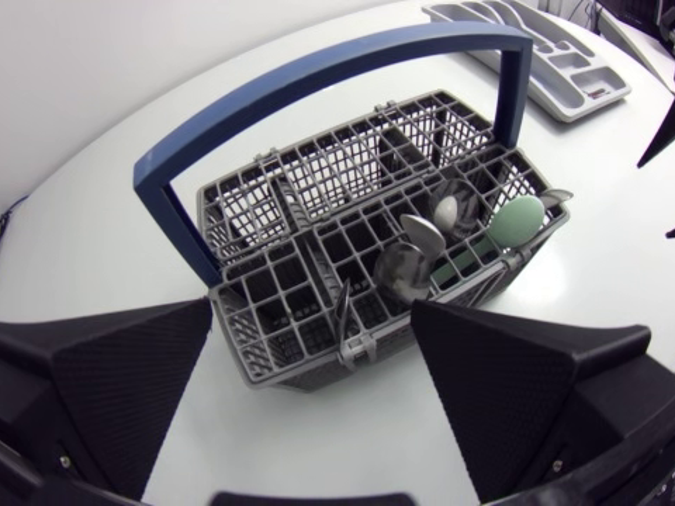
As the crow flies, the pale spoon seen at x=450, y=211 to the spot at pixel x=348, y=378 is 16.6 centimeters.
The tall blue handle seen at x=339, y=70 is at a depth of 10.4 centimeters.
Relative to the camera, the spot at pixel x=356, y=444 is deeper than the soft green spoon seen at x=521, y=222 by 8.1 centimeters.
The direct distance between the tall blue handle seen at x=339, y=70 and the soft green spoon seen at x=521, y=222 works out to 11.6 centimeters.
